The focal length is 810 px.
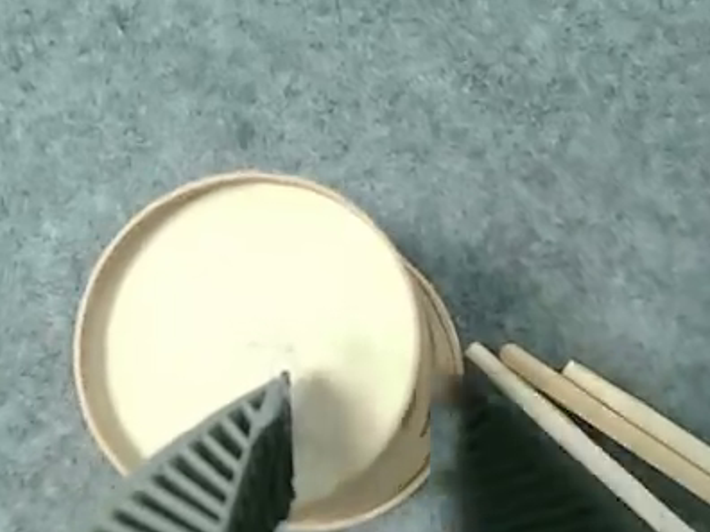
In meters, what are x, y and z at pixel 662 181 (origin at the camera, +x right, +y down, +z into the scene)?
(0.075, -0.021, 0.197)

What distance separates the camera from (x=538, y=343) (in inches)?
7.66

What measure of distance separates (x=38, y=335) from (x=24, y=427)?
0.074 feet

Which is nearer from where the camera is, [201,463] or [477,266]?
[201,463]

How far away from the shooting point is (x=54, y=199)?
0.208m

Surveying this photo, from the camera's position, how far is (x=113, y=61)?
21.1cm

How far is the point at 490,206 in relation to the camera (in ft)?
0.655

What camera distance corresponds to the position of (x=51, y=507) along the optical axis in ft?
0.657

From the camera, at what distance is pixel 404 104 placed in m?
0.204

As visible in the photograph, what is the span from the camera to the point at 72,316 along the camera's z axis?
205 mm

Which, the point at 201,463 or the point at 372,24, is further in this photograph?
the point at 372,24

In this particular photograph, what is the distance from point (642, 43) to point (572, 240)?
0.175 feet

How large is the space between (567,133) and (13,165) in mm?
141

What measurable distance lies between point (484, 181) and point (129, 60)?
0.317 ft

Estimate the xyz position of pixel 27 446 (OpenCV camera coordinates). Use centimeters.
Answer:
(-8.1, 4.5, 20.2)

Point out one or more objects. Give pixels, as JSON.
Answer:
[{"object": "paper cup", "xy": [250, 341]}]

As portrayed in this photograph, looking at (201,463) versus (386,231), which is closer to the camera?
(201,463)

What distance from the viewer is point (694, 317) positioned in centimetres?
19.2
